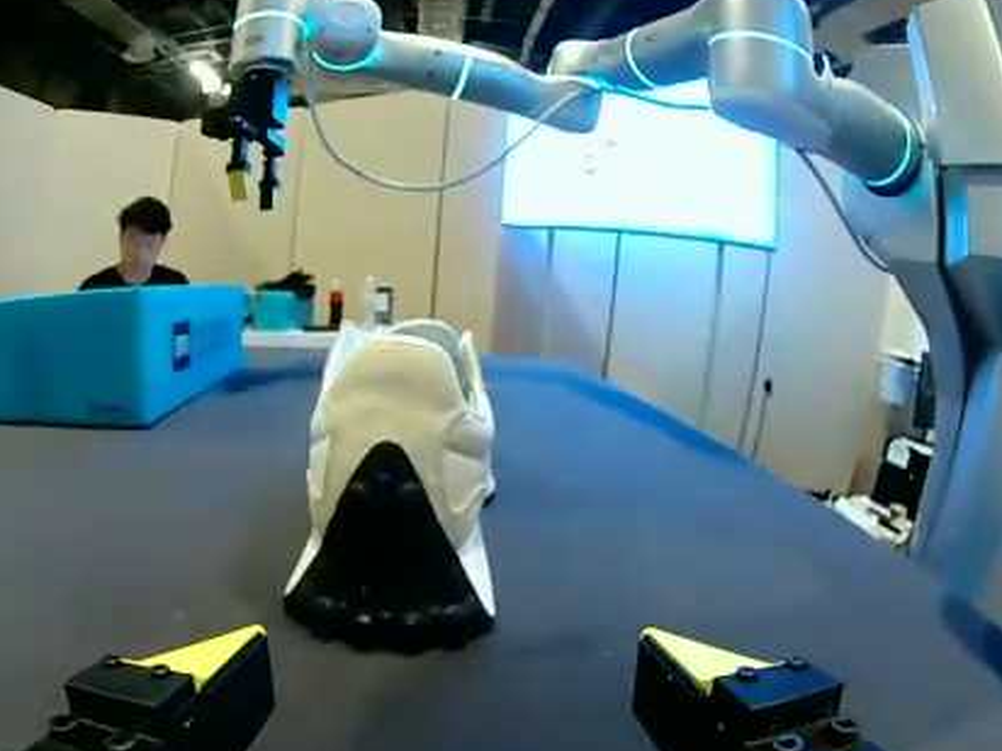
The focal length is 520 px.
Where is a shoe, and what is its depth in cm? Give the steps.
Position in the image: (395, 562)
Edge pixels: (389, 329), (389, 645)
Size in pixels = 645 − 329 = 316 px
Actual size ≈ 12.4 cm
Depth = focal length × actual size ÷ size in pixels = 520 × 12.4 ÷ 316 = 20.4 cm
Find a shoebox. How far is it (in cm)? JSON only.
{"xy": [103, 356], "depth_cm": 41.6}
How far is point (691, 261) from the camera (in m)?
2.104
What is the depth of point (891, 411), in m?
2.179
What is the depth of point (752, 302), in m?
2.197
